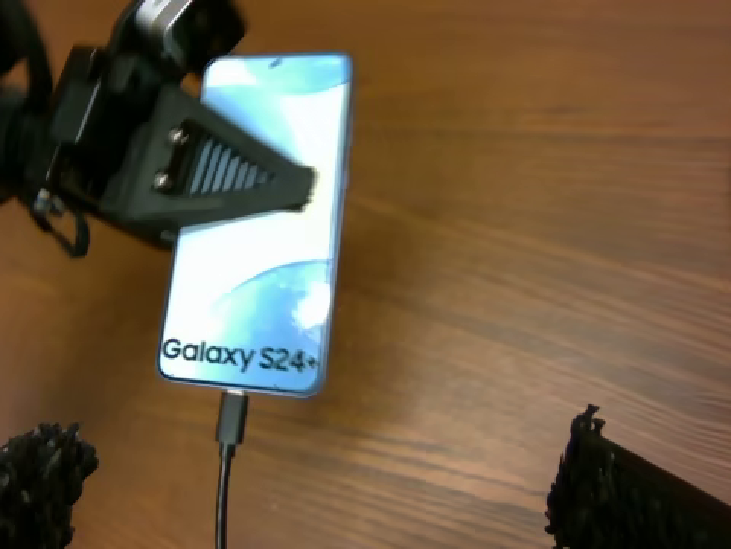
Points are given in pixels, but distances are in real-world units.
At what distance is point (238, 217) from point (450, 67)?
12.20 inches

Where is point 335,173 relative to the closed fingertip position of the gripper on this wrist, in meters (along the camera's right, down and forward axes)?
(-0.005, -0.079, 0.125)

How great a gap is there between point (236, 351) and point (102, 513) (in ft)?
0.859

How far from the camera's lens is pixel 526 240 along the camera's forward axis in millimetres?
375

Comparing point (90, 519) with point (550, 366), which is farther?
point (90, 519)

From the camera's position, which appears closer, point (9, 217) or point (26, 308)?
point (26, 308)

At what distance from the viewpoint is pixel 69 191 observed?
0.639 feet

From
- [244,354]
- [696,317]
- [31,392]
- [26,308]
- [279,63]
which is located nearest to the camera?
[244,354]

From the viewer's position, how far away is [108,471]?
37.3 cm

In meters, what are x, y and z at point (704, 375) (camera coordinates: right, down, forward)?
(0.207, 0.062, 0.319)

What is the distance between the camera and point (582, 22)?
437 mm

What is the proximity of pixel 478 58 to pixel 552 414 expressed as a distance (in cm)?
30.6

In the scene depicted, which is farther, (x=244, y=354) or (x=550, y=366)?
(x=550, y=366)

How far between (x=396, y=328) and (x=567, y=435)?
0.426ft

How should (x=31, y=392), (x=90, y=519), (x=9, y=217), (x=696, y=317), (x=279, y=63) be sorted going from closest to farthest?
(x=279, y=63) → (x=696, y=317) → (x=90, y=519) → (x=31, y=392) → (x=9, y=217)

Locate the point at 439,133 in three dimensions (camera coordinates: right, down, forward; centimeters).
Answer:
(6.2, -11.9, 42.5)

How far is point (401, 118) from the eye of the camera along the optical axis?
0.440 metres

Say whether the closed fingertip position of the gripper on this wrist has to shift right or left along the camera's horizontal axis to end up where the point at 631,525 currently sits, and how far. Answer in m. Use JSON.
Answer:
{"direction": "right", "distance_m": 0.049}

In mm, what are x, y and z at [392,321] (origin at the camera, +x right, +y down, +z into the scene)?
(19, 35, 372)

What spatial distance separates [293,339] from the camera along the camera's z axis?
204mm

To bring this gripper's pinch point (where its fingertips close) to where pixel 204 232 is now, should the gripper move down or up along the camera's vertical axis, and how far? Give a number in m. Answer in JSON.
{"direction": "up", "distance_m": 0.053}

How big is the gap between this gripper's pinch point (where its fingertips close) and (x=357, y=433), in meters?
0.264

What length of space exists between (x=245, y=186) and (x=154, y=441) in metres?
0.262

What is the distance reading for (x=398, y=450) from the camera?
33.8cm

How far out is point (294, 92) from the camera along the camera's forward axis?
230 mm

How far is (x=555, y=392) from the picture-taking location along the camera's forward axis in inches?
13.07

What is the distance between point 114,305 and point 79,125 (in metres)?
0.284
